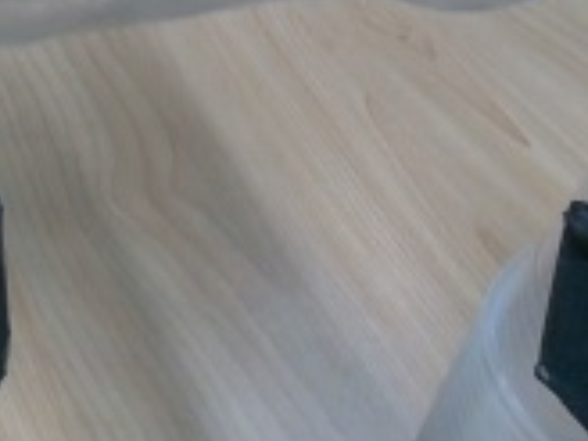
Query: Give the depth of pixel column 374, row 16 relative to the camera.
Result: 0.431 m
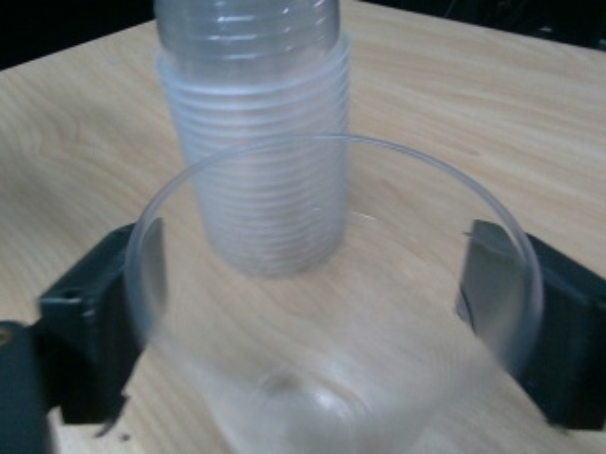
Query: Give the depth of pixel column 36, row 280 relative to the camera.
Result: 0.190 m
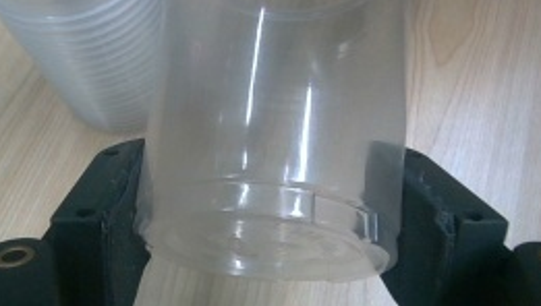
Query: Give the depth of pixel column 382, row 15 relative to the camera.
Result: 0.088 m
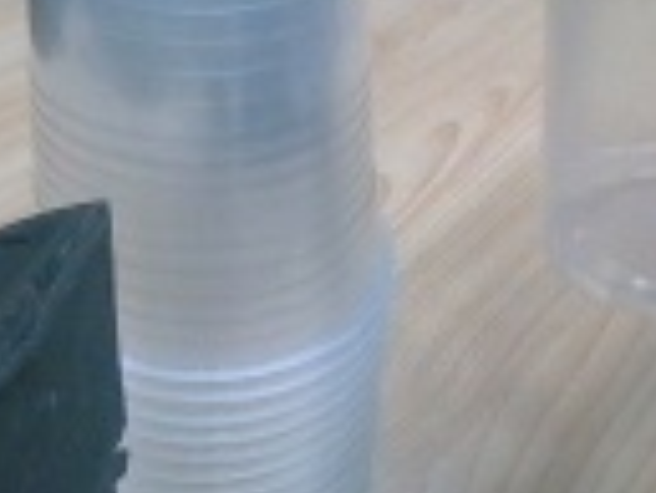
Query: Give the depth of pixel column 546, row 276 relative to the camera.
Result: 0.361 m
